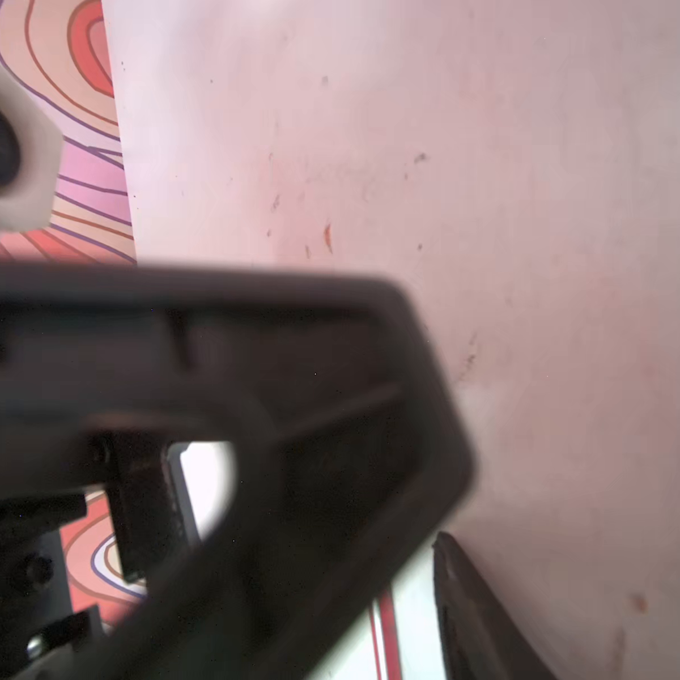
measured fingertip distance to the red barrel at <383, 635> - 5 centimetres
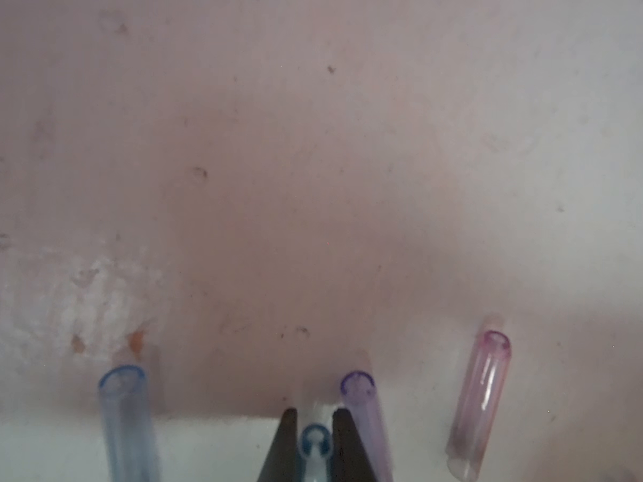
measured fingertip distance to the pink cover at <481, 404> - 6 centimetres
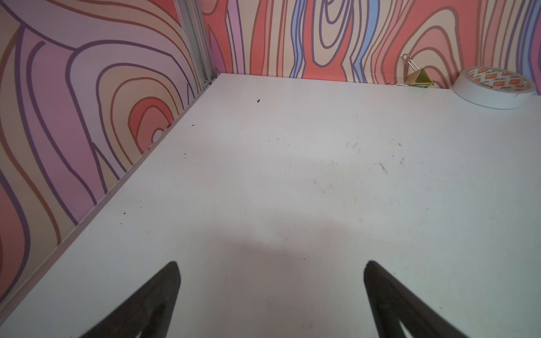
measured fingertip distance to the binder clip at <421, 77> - 42 centimetres
